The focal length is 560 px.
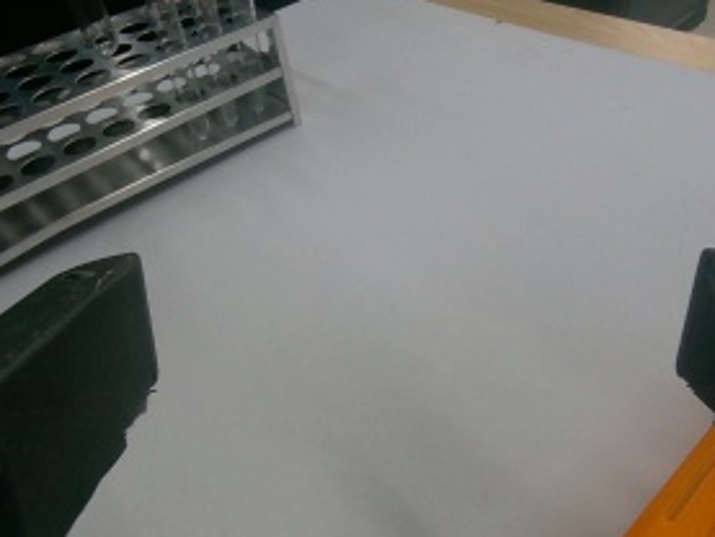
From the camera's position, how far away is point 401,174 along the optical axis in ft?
1.07

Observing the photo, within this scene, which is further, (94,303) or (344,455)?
(344,455)

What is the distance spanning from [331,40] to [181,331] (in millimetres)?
319

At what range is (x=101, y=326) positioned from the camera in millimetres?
76

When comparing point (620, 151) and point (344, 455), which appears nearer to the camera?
point (344, 455)

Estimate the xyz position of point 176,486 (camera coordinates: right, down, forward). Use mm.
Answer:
(-66, 80, 206)

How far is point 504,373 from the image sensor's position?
220 millimetres

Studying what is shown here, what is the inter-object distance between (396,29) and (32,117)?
306mm

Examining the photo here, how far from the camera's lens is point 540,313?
0.787ft

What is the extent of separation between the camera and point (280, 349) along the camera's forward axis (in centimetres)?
24.6

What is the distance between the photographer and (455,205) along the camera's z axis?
30.1 cm

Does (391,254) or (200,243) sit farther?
(200,243)

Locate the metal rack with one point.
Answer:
(24, 138)

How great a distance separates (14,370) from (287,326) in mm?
194

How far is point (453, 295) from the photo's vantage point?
0.835ft

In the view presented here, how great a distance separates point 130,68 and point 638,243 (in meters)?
0.28

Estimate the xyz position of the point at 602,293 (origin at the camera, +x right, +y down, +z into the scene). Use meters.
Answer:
(0.108, 0.011, 0.243)

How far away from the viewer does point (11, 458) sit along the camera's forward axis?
6.1 cm
